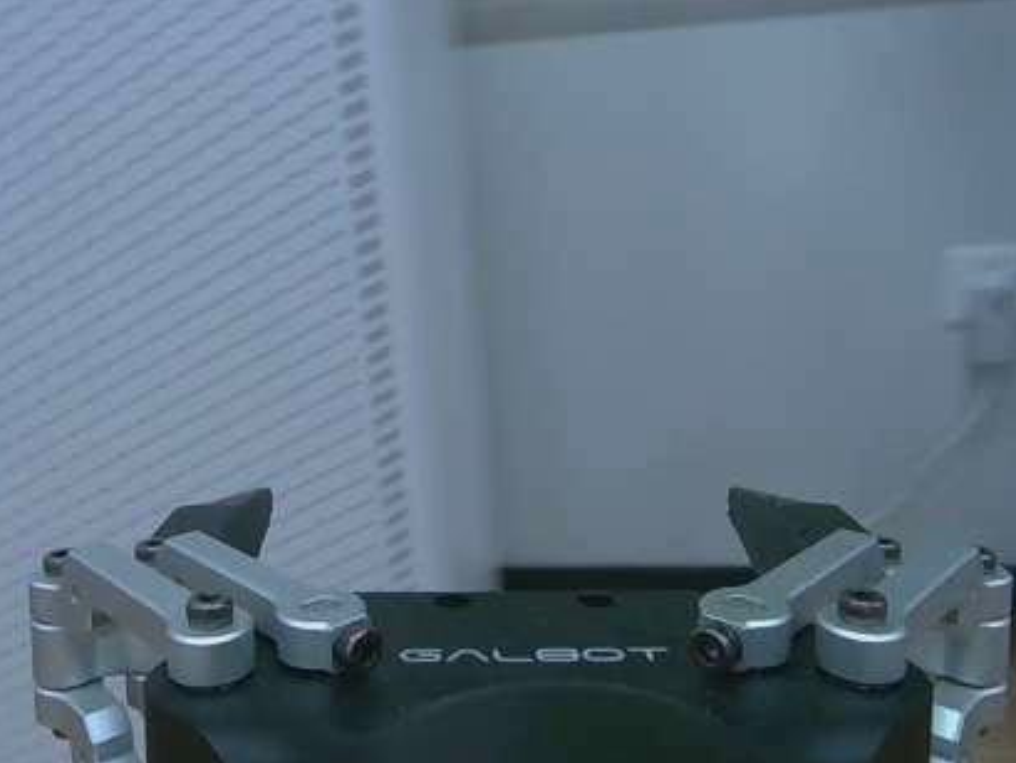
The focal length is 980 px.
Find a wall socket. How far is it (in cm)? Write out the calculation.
Position in the image: (985, 288)
Edge pixels: (986, 246), (986, 365)
Apparent span = 365 - 246 = 119 px
Actual span ~ 12.7 cm
Distance from the camera = focal length * actual span / apparent span = 980 * 12.7 / 119 = 104.6 cm
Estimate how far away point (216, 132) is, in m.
0.60
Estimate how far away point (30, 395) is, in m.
0.66
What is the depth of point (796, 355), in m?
1.10
